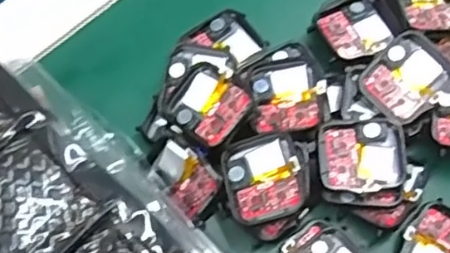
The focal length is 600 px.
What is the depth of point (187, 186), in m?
0.297
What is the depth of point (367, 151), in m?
0.293
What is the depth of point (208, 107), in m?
0.298
